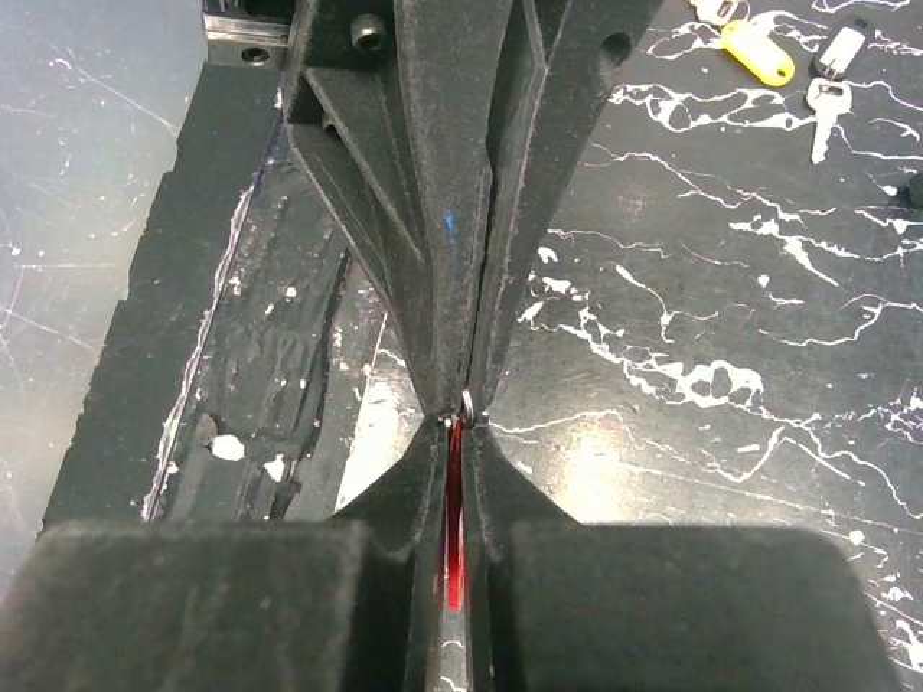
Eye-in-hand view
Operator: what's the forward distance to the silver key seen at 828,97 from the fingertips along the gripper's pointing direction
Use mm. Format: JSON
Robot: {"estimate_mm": 239}
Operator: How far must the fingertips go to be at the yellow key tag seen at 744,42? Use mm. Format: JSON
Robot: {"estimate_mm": 316}
